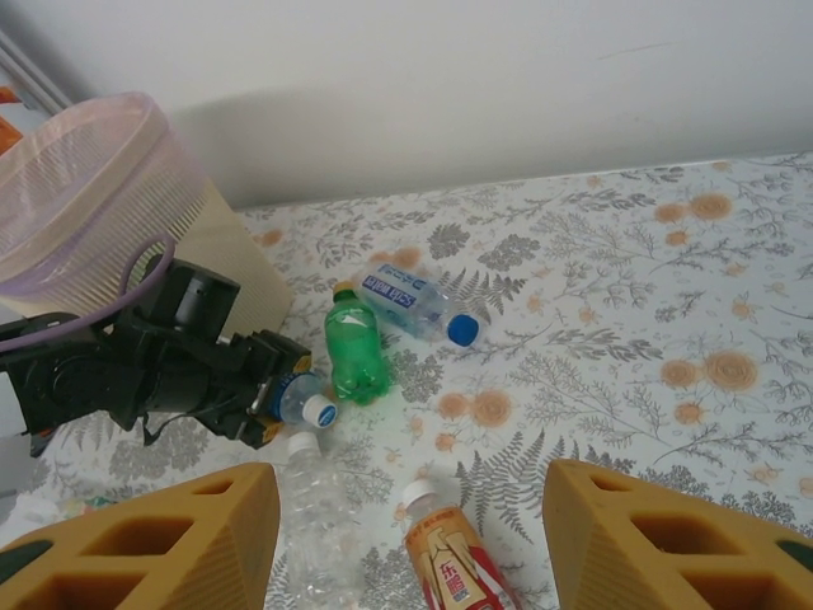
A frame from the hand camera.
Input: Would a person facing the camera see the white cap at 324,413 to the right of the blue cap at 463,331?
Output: Yes
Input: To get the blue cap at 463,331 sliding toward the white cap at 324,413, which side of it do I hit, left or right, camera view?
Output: Right
